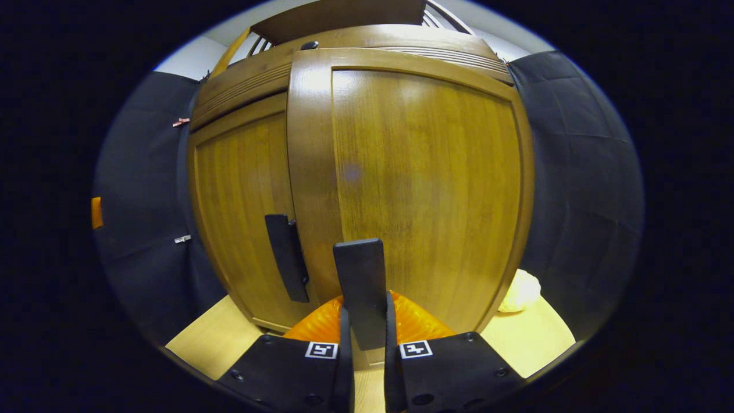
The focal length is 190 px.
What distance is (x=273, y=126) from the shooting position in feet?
0.642

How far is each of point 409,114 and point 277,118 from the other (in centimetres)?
16.2

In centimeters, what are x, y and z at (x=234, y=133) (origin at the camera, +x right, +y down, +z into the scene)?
(-19.3, -12.1, 20.0)

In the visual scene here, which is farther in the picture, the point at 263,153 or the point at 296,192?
the point at 263,153

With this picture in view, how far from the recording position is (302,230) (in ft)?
0.462

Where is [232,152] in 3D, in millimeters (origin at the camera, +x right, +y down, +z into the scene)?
(-194, -89, 208)

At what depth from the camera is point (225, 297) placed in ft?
1.661

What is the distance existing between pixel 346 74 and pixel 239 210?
24.3 cm

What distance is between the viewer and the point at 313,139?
0.416 feet

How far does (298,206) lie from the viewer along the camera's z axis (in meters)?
0.136

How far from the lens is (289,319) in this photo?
0.950ft

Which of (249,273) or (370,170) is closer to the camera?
(370,170)

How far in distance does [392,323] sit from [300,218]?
0.106 metres

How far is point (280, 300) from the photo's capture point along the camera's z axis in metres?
0.271

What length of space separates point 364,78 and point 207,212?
32.5 centimetres

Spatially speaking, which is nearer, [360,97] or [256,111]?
[360,97]

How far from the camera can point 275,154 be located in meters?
0.205
